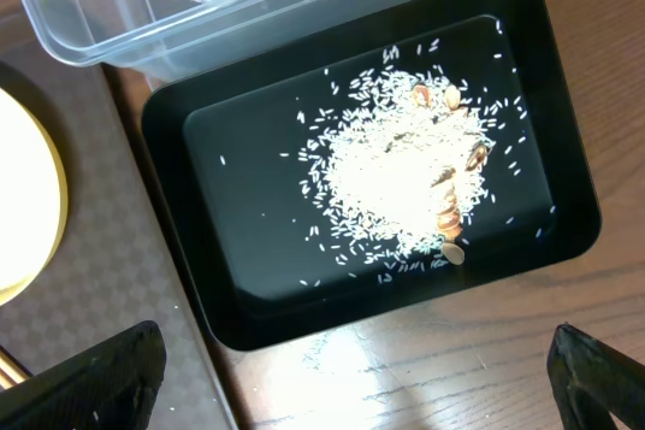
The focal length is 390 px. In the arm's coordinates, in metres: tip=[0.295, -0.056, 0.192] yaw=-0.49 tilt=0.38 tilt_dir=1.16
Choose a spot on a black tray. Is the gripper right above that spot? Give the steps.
Black tray: at (219, 116)
Spot straight below the gripper: (361, 247)
Error right in the picture: about -0.106 m
Error up in the picture: about 0.100 m
Picture right, in the arm's axes = (cos(yaw), sin(yaw)) = (cos(-0.49), sin(-0.49)) = (0.882, -0.471)
Picture up, in the arm's axes = (-sin(yaw), cos(yaw)) = (0.471, 0.882)
Move = error right * picture right + error up * picture up = -0.106 * (0.882, -0.471) + 0.100 * (0.471, 0.882) = (-0.046, 0.138) m
Goal = tip + move = (0.295, -0.056) + (-0.046, 0.138) = (0.249, 0.082) m
Length of the move = sqrt((-0.046)^2 + 0.138^2) = 0.145 m
Lined up (within 0.02 m)? 0.145 >= 0.02, so no
